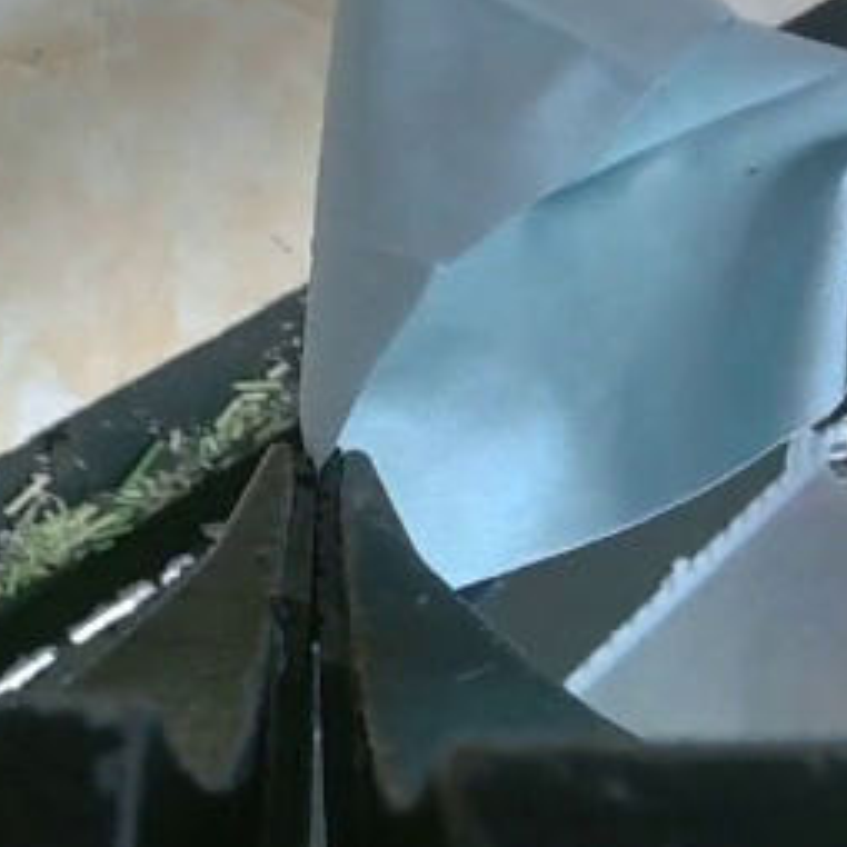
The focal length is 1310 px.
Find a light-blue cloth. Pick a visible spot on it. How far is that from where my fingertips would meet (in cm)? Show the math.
Where the fingertips would meet: at (322, 480), depth: about 14.9 cm
Light-blue cloth: at (588, 218), depth: about 16.5 cm
Forward = object depth - fingertip depth = 16.5 - 14.9 = 1.6 cm
Right of the fingertips: about 3.4 cm
Down from the fingertips: about -3.1 cm
Distance = sqrt(forward^2 + right^2 + down^2) = sqrt(1.6^2 + 3.4^2 + (-3.1)^2) = 4.9 cm
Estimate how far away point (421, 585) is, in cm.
10.2
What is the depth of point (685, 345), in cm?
17.3
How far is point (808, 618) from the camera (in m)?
0.494
